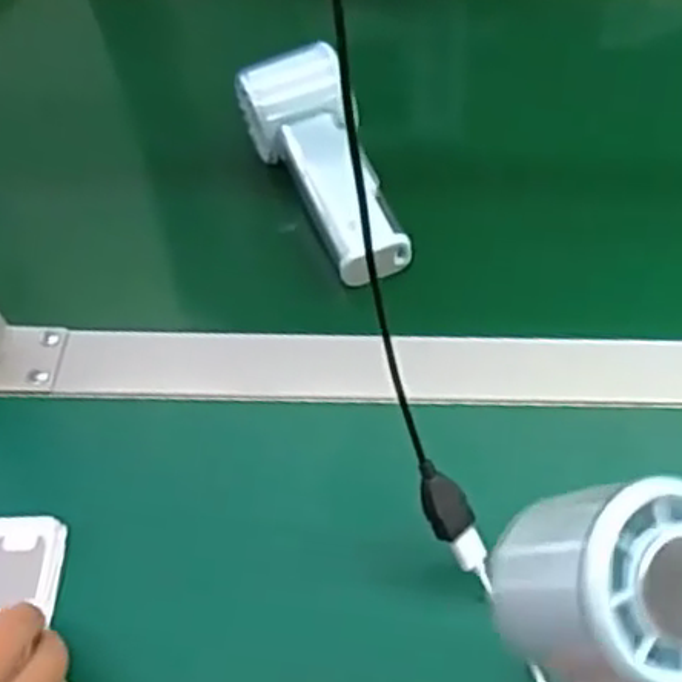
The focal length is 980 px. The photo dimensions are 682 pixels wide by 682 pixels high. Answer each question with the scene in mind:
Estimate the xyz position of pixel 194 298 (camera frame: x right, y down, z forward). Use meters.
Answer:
(-0.135, -0.040, 0.943)

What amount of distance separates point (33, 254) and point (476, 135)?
72.4 cm

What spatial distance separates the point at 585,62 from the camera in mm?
884

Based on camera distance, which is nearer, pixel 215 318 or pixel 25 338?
pixel 25 338

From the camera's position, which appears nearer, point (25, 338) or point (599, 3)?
point (25, 338)

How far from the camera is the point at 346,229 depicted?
21.07 inches

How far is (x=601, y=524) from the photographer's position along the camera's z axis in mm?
255

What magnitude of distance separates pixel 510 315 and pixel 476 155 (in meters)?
0.166

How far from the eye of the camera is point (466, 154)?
3.115 ft

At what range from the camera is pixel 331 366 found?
51.6cm

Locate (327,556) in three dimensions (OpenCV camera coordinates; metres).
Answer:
(-0.005, 0.101, 0.463)

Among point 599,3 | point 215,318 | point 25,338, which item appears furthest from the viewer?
point 215,318

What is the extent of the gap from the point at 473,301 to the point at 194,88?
14.06 inches

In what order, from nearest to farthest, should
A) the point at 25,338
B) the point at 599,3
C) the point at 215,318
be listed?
the point at 25,338, the point at 599,3, the point at 215,318

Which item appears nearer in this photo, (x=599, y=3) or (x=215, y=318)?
(x=599, y=3)

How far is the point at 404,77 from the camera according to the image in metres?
0.778

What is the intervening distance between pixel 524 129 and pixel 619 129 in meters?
0.090

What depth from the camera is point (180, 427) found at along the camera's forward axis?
50.5 cm

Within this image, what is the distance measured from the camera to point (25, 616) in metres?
0.414

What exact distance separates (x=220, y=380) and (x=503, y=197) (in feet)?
1.721

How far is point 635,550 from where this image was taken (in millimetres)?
256

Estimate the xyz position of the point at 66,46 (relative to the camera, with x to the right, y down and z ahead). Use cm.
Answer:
(-32.4, -35.2, 122.3)

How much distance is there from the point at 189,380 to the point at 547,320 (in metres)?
0.547
